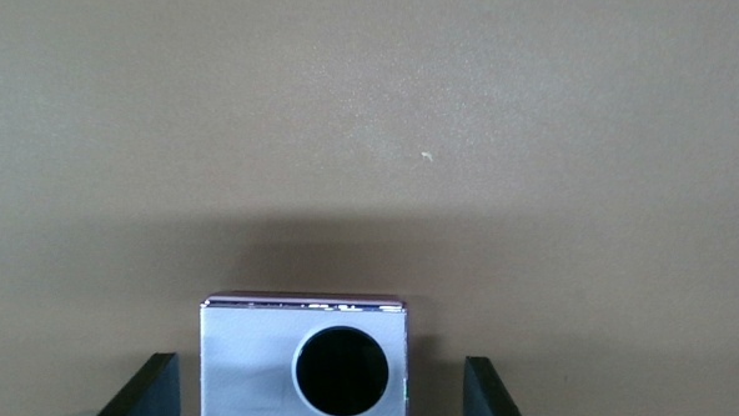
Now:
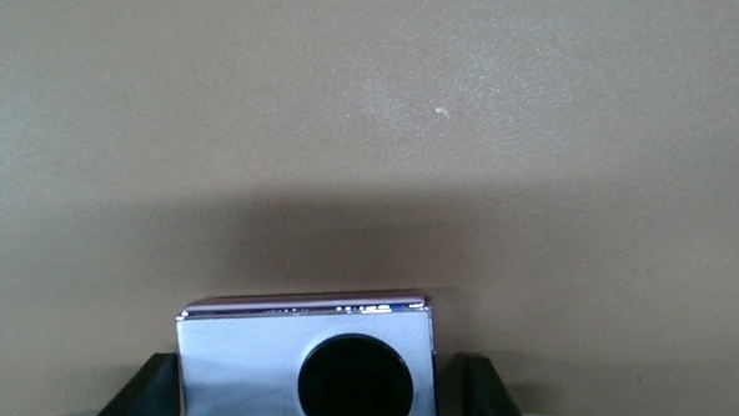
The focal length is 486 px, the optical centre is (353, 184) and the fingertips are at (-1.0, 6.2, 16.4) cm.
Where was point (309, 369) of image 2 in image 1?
[306, 353]
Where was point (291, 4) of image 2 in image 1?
[313, 58]
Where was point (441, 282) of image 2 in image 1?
[416, 291]
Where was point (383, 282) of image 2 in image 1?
[370, 289]
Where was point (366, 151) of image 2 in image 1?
[364, 182]
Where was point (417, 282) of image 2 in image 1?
[397, 290]
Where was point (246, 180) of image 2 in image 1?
[264, 197]
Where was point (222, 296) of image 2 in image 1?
[237, 290]
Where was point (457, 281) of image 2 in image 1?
[429, 291]
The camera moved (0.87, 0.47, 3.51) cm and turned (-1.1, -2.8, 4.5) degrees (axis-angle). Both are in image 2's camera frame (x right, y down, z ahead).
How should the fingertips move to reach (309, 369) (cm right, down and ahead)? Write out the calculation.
Match in image 1: (306, 353)
Lens distortion: small
Without the rotation = (306, 353) rotated by (1.1, 2.8, -4.5) degrees = (343, 344)
Parallax in x = 343 - 309 = 34 px
Pixels from centre = 343 - 353 = -10 px
Depth = (focal length * move right - pixels from centre * move ahead) / parallax = (486 * 0.87 - (-10) * 3.51) / 34 = (422.82 - (-35.1)) / 34 = 457.92 / 34 = 13.5 cm
Right of the camera = (x - centre x) * depth / focal length = (309 - 353) * 13.5 / 486 = -1.2 cm
Down from the camera = (y - centre y) * depth / focal length = (369 - 184) * 13.5 / 486 = 5.1 cm
From the fingertips = (right, down, depth) - fingertips = (-1.2, 5.1, 13.5) - (-1.0, 6.2, 16.4) = (-0.2, -1.1, -2.9) cm
Is that point where the fingertips would close? maybe
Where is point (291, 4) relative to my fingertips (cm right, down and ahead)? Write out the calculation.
Match in image 1: (313, 58)
Lens distortion: small
Without the rotation = (313, 58) rotated by (1.1, 2.8, -4.5) degrees = (327, 51)
Parallax in y = 51 - 4 = 47 px
Pixels from centre = 51 - 184 = -133 px
Depth = (focal length * move down - pixels from centre * move ahead) / parallax = (486 * 0.47 - (-133) * 3.51) / 47 = (228.42 - (-466.83)) / 47 = 695.25 / 47 = 14.8 cm
Right of the camera = (x - centre x) * depth / focal length = (291 - 353) * 14.8 / 486 = -1.9 cm
Down from the camera = (y - centre y) * depth / focal length = (4 - 184) * 14.8 / 486 = -5.5 cm
From the fingertips = (right, down, depth) - fingertips = (-1.9, -5.5, 14.8) - (-1.0, 6.2, 16.4) = (-0.9, -11.7, -1.6) cm
Is that point where the fingertips would close? no
